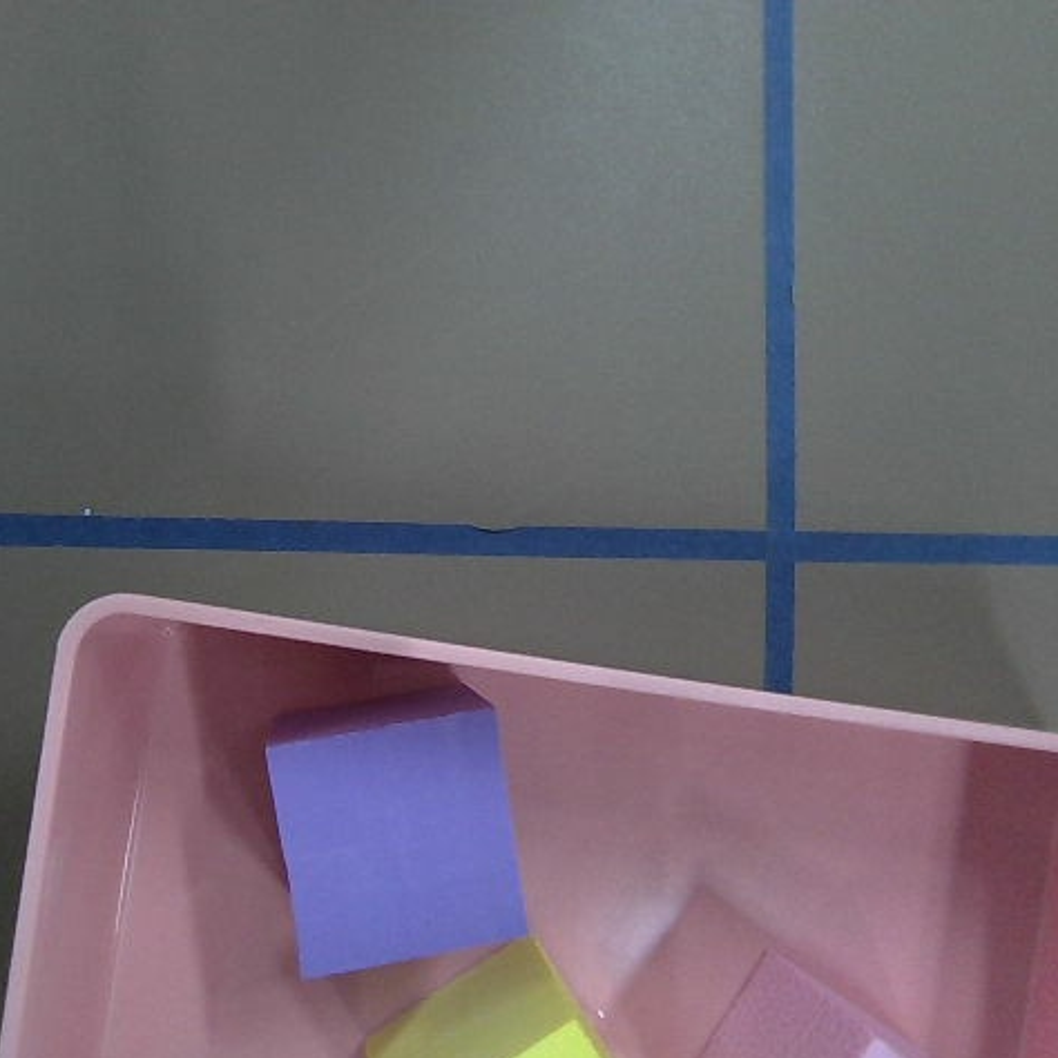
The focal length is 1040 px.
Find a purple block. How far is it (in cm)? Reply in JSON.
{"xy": [391, 786], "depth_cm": 27.4}
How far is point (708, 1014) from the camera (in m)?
0.340
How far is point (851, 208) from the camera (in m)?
0.346
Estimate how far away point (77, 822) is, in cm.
25.2
